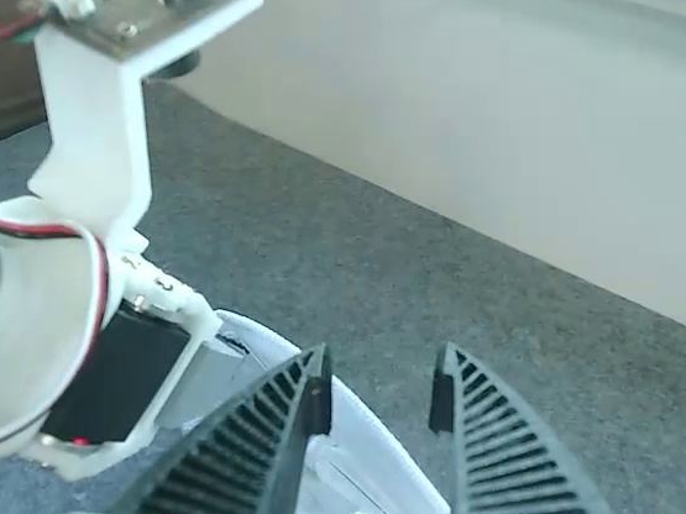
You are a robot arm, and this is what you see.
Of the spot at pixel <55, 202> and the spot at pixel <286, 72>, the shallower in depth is the spot at pixel <55, 202>.
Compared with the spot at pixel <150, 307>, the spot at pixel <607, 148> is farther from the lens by 28 cm.
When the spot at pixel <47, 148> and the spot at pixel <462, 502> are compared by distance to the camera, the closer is the spot at pixel <462, 502>.
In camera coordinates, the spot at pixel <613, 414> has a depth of 41 cm.
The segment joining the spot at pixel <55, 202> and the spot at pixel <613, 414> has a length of 40 cm.
